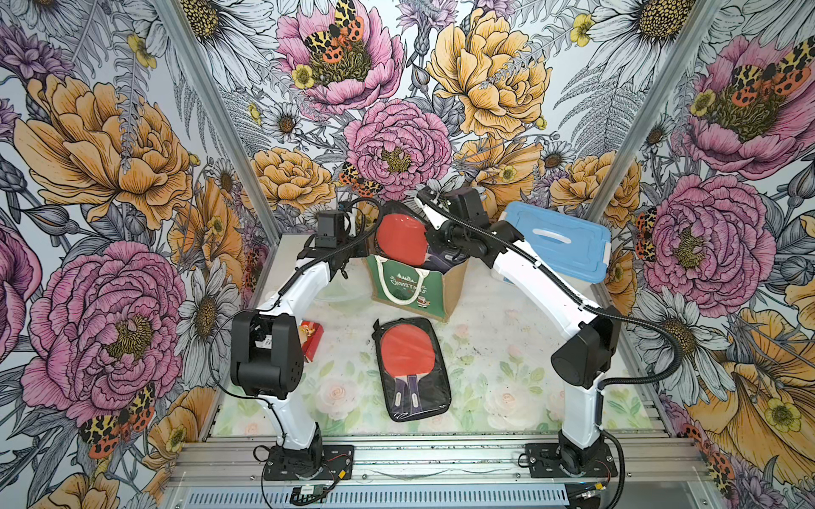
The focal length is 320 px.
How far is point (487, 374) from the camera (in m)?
0.893
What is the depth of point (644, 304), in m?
0.951
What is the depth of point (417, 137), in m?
0.993
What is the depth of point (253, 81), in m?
0.859
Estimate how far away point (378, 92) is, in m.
0.890
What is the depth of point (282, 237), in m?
1.246
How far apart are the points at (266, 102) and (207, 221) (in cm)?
36.9
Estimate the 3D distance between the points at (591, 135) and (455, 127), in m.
0.414
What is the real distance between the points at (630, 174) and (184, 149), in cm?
125.9
